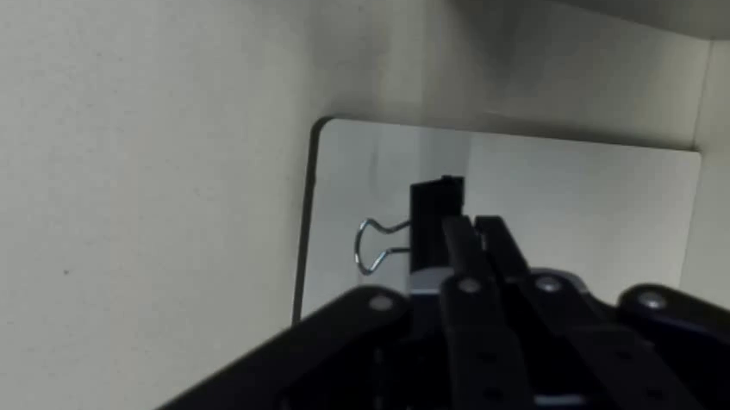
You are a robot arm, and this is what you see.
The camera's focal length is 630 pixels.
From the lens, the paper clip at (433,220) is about 7 inches away.
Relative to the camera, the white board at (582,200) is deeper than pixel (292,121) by 3 inches.
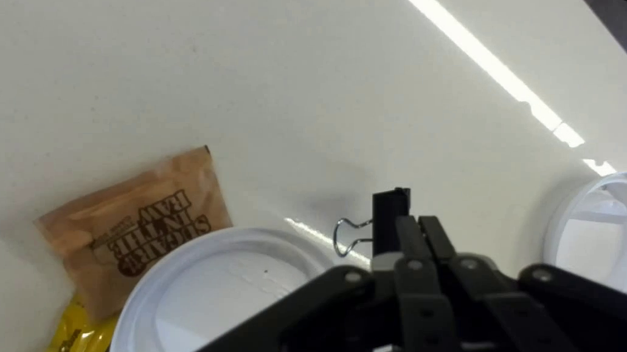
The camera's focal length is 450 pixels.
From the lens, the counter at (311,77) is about 7 inches away.
